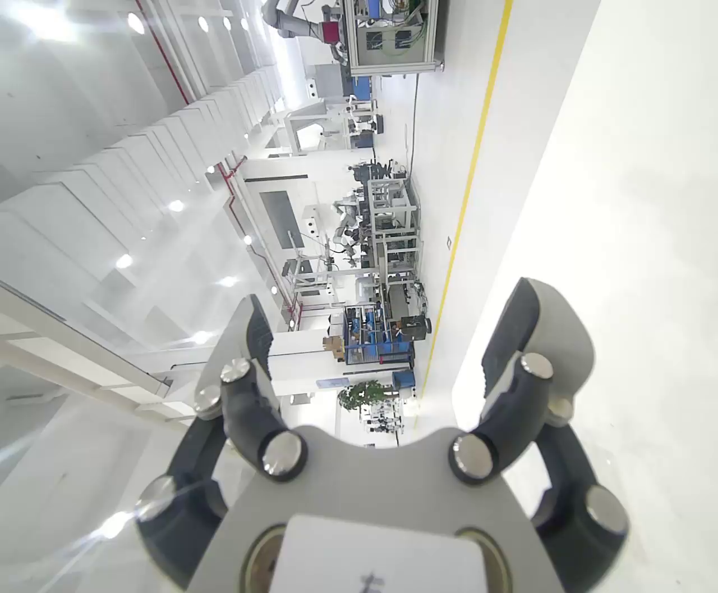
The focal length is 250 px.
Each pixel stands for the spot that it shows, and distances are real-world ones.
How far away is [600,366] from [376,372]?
5.926 m

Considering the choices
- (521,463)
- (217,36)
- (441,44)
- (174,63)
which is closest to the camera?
(521,463)

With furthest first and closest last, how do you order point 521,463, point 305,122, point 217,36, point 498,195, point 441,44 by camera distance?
point 305,122 > point 217,36 > point 441,44 > point 498,195 > point 521,463

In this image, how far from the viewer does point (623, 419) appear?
9.44 inches

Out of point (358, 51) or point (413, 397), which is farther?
point (413, 397)

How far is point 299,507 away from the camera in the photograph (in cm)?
5.1

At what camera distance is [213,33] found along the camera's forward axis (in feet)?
11.811

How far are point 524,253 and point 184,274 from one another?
569.3 centimetres

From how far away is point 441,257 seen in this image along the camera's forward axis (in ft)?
10.191

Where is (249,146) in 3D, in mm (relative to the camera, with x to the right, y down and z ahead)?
(-3192, -3180, 6060)

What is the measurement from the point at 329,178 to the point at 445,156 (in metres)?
4.431

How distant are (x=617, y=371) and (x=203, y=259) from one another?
6105 mm

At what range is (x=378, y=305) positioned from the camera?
202.32 inches

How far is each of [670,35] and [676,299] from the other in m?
0.195

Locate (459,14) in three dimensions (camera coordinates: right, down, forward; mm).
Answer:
(656, -2181, 2073)

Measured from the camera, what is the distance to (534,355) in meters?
0.074

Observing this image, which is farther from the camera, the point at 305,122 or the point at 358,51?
the point at 305,122

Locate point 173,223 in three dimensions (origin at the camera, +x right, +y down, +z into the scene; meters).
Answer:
(-3.466, -0.905, 4.165)

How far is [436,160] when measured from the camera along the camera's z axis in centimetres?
300.9

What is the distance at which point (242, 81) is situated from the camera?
4002mm

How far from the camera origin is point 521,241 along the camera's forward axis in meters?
0.390

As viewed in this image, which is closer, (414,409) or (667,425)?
(667,425)

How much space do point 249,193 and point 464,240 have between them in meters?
5.880
